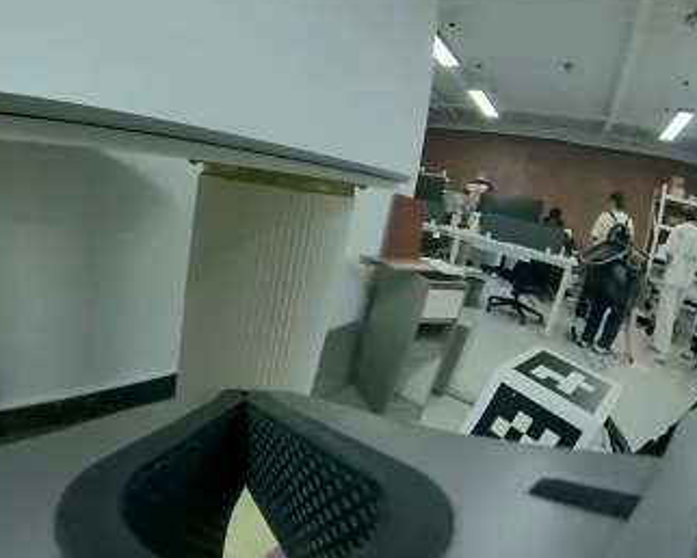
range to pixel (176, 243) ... 739 millimeters
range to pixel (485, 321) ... 3330 millimeters
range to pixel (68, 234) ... 508 millimeters
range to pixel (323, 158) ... 345 millimeters
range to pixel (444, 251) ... 4022 millimeters
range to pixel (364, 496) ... 70 millimeters
